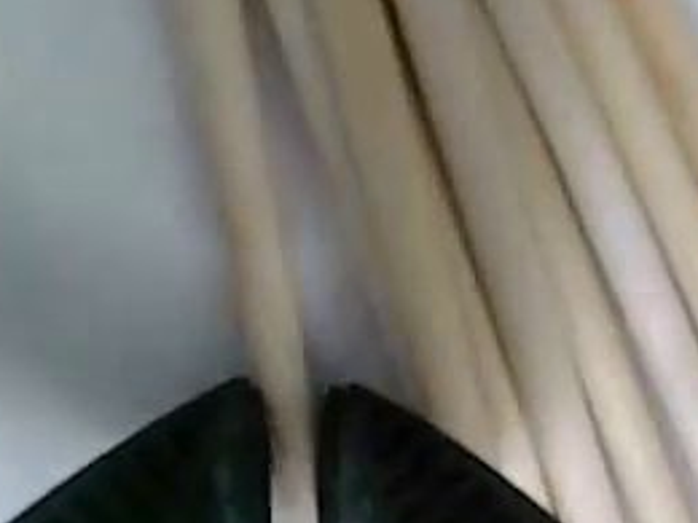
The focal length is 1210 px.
Please tell me the depth of the spot at pixel (1, 9) as seen from the camera. Measure in centimetres. Roughly is fine.
Answer: 12 cm
Is it the case that the spot at pixel (420, 468) lies farther from the camera than the spot at pixel (500, 366)?
Answer: no
Tell me the distance from the viewpoint to the spot at pixel (350, 492). Measure in centimetres. Roughly is fine.
Answer: 12 cm
what's the real distance the spot at pixel (226, 95) to the spot at pixel (350, 492)
Measure in centimetres. Roughly is fine.
Answer: 4 cm
How far into the scene is the spot at pixel (226, 95), counting from the camera in centimetres? Roughly is fine.
Answer: 13 cm
